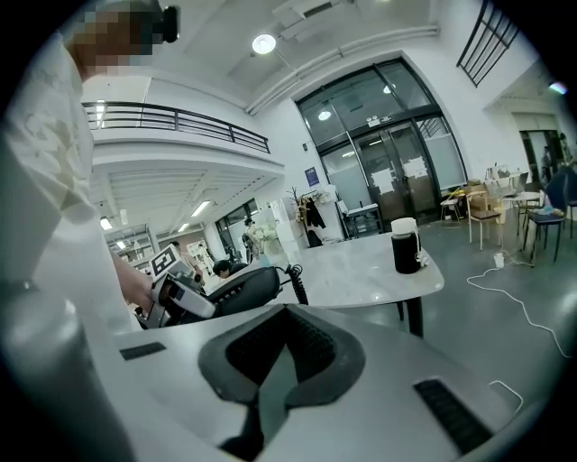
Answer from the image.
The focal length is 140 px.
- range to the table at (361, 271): 45 centimeters
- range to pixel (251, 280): 20 centimeters
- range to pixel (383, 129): 243 centimeters
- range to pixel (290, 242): 348 centimeters
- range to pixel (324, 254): 78 centimeters
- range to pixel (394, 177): 264 centimeters
